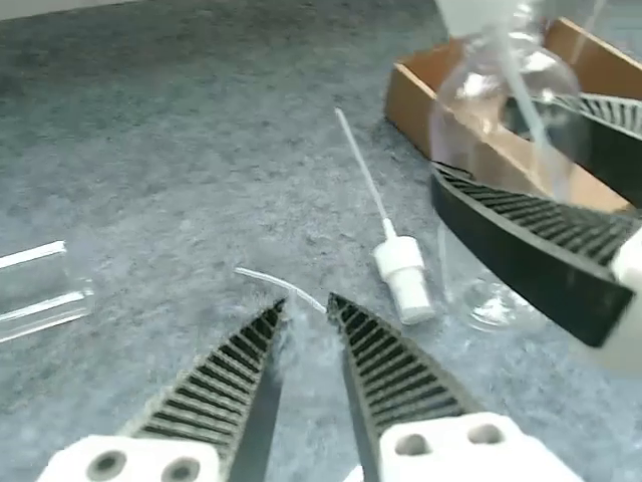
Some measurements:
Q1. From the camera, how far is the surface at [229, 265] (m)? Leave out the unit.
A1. 0.239

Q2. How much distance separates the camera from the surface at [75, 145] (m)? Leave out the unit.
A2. 0.283

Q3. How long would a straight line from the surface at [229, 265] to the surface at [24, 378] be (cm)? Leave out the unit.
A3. 10.2

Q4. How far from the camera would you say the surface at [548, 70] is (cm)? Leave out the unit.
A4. 12.5

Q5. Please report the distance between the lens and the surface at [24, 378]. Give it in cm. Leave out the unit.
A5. 19.8

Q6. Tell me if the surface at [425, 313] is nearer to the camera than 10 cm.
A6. no

